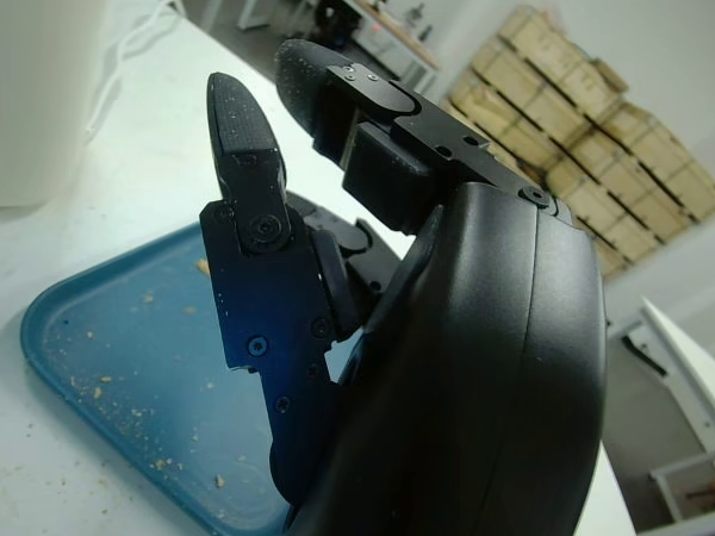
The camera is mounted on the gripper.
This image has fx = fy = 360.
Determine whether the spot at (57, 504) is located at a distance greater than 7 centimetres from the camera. Yes.
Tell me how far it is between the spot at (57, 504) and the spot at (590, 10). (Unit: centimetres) Roughly 349.1 centimetres in a straight line.
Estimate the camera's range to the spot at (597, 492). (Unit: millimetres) About 366 millimetres from the camera.
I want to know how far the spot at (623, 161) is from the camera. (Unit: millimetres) Depth: 2546 millimetres.
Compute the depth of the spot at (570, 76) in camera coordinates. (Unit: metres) It's roughly 2.478 metres from the lens.
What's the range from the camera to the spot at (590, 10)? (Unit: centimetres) Looks like 248.8 centimetres.
